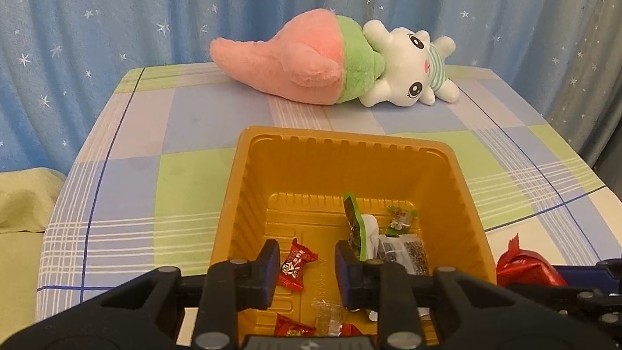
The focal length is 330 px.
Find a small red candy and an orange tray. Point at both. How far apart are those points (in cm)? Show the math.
Small red candy: at (296, 269), depth ≈ 25.9 cm
Orange tray: at (462, 188), depth ≈ 27.4 cm
Offset in the image plane ≈ 16.4 cm
Depth offset = 27.4 − 25.9 = 1.5 cm
Straight-line distance = √(offset in the image plane² + depth offset²) = √(16.4² + 1.5²) = 16.5 cm
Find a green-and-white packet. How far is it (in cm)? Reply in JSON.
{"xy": [359, 226], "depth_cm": 27.1}
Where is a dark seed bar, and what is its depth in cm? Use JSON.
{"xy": [401, 252], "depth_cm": 26.9}
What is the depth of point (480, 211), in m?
0.342
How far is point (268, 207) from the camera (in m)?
0.319
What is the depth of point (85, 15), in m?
0.475
